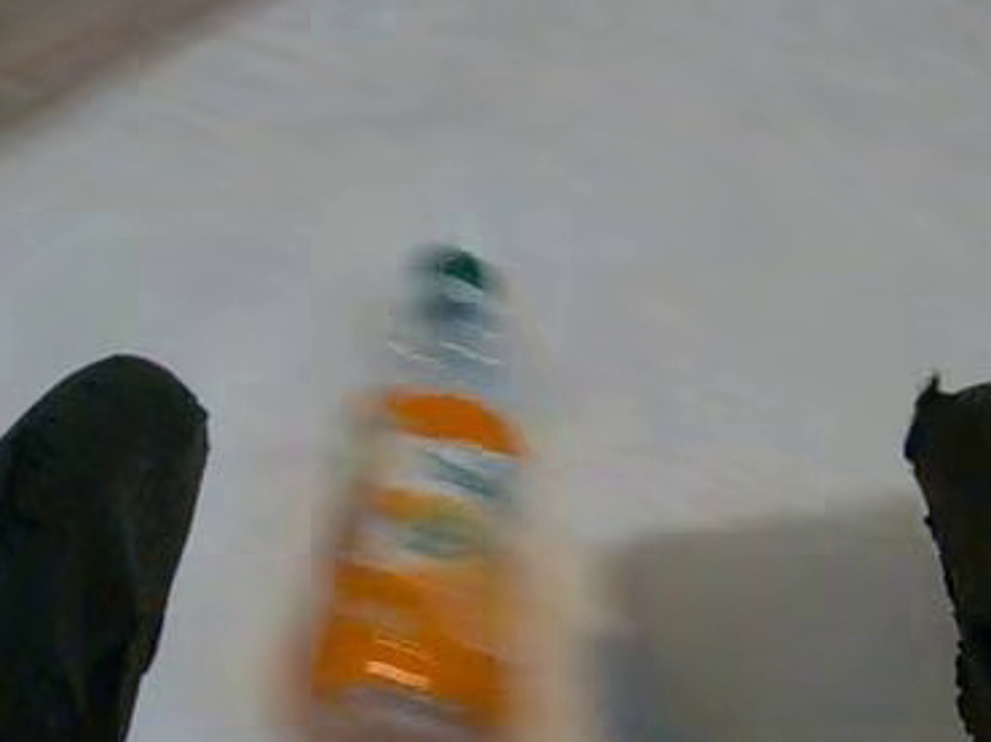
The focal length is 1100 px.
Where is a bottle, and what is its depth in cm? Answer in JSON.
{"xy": [408, 662], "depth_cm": 24.4}
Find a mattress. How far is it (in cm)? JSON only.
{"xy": [812, 105], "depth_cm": 55.3}
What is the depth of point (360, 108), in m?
0.515
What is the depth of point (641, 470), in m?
0.358
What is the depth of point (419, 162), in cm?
48.5
